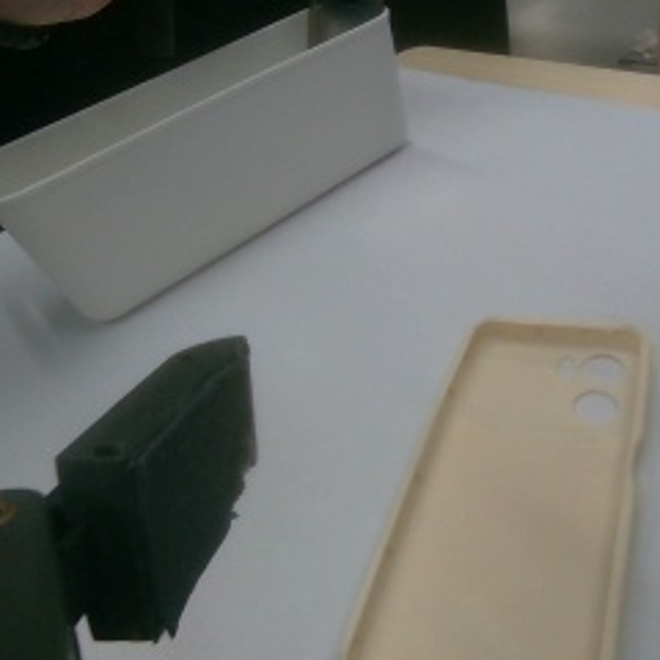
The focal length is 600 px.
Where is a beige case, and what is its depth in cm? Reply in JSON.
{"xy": [493, 581], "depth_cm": 19.9}
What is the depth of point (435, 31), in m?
1.332
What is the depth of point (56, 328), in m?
0.375
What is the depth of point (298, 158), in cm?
39.5
